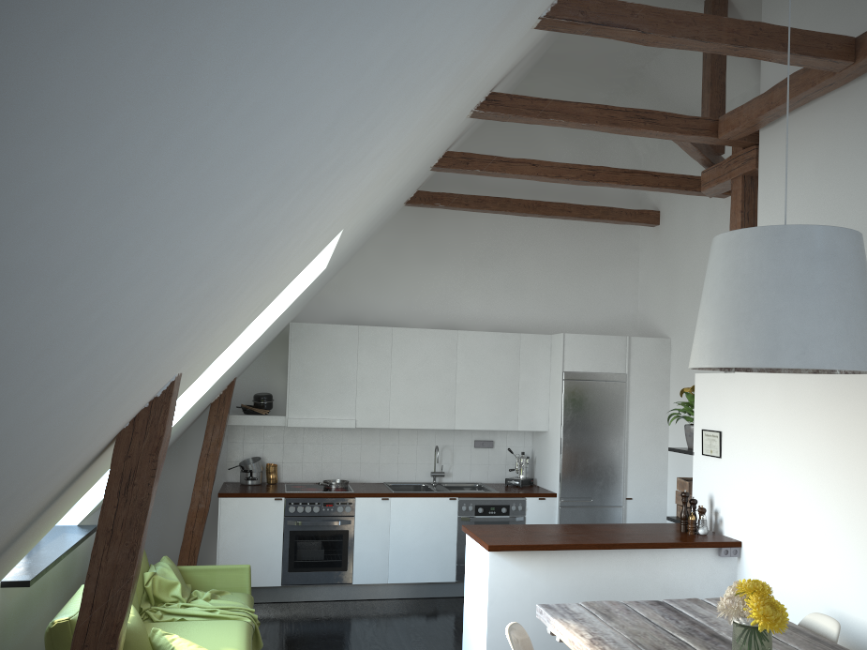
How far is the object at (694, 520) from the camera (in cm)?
556.9
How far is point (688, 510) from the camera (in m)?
5.623
